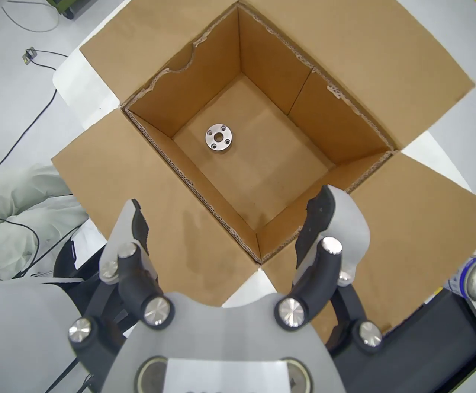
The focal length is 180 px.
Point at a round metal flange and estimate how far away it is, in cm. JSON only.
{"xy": [218, 137], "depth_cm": 38.1}
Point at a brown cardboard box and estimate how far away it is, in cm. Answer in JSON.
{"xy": [321, 90], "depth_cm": 24.1}
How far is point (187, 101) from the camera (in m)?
0.339
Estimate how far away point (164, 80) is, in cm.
26.3
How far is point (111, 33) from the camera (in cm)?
24.5
